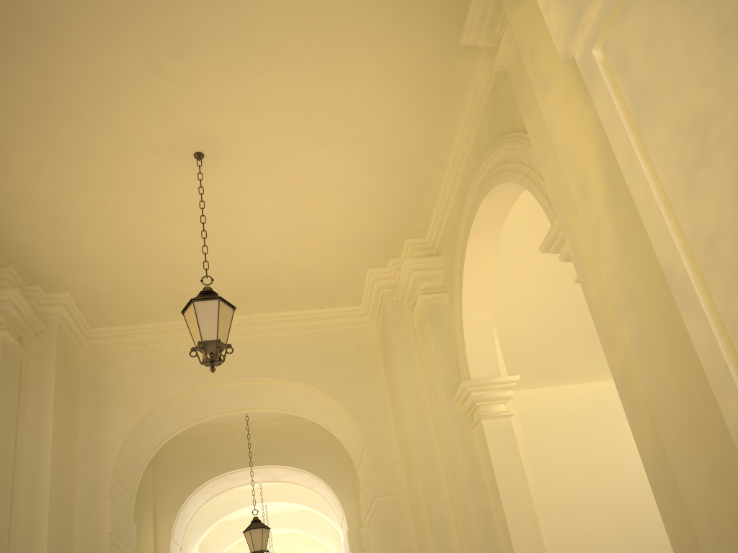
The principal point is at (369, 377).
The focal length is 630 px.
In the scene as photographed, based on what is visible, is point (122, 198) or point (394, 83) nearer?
point (394, 83)

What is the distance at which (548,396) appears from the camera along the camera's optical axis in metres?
15.0

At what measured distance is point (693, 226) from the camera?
6.34 ft

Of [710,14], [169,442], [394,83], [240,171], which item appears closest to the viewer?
[710,14]

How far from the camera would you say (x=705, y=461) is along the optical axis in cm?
267

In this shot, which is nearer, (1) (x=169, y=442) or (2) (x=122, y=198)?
(2) (x=122, y=198)

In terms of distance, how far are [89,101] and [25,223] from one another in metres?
2.02

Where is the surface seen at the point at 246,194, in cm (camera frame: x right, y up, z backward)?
(-141, 211, -730)

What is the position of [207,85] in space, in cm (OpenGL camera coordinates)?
(-150, 272, -589)

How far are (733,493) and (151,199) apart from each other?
6.52 m

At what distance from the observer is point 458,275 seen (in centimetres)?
753

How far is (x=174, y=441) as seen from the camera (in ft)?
44.5

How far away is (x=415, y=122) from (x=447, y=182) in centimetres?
103

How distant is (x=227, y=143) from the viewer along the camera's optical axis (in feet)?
21.5

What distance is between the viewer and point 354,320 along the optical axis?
9.97m

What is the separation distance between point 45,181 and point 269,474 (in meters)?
8.71

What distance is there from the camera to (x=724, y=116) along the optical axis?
1764 mm

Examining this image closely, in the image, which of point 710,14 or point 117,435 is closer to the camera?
point 710,14

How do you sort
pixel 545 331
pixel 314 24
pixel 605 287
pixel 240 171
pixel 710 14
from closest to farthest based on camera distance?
pixel 710 14 → pixel 605 287 → pixel 314 24 → pixel 240 171 → pixel 545 331

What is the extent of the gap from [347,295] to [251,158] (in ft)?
10.5

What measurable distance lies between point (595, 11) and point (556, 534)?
12606 mm

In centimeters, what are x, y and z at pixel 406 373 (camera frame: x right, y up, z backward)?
(52, 5, -866)

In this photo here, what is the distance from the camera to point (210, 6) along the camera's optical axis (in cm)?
521
